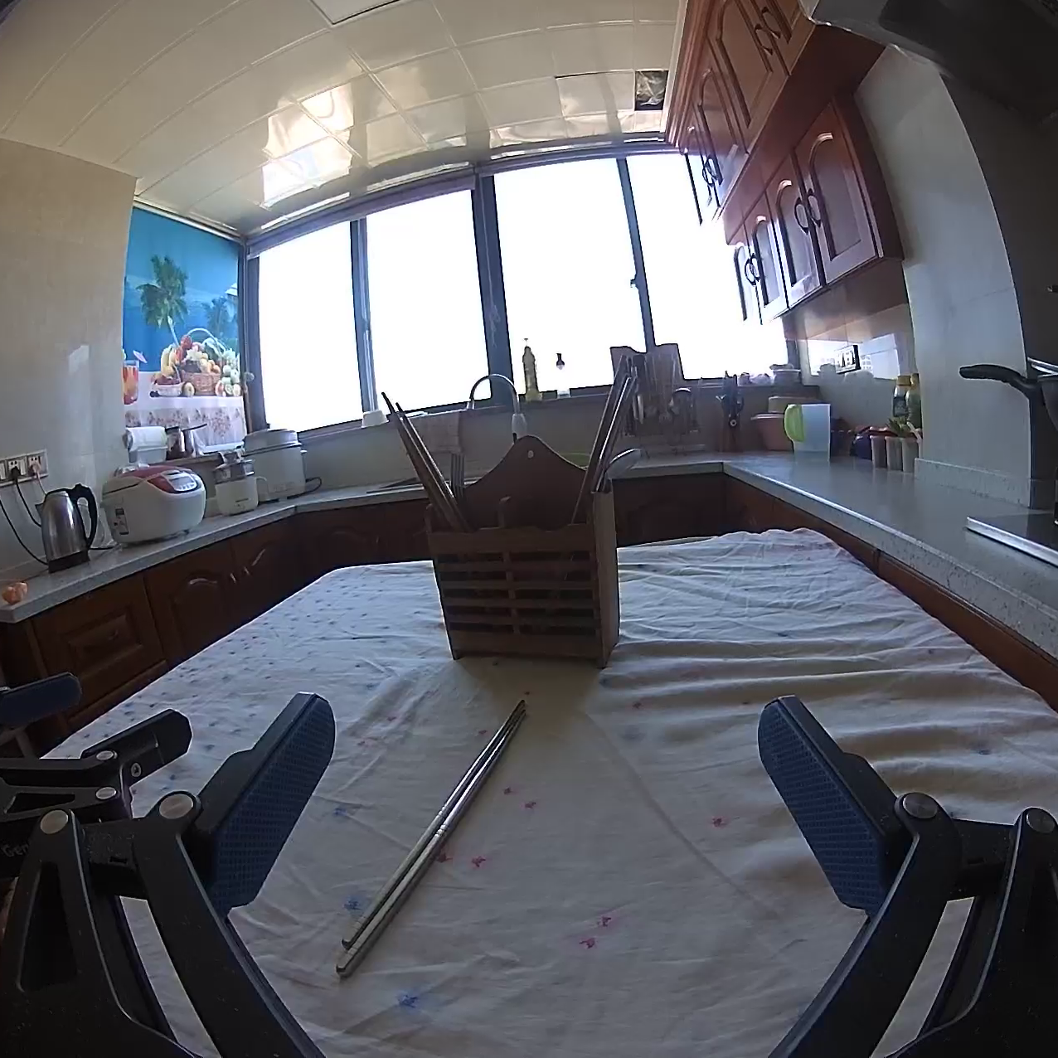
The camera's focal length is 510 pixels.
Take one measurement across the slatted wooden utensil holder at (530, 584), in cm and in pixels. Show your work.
True size: about 18.8 cm
Edges: (517, 441), (528, 656)
Size in the image = sqrt((528 - 517)^2 + (656 - 441)^2) = 215 px
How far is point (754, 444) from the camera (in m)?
1.80
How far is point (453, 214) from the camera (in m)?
2.03
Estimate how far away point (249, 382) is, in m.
2.25
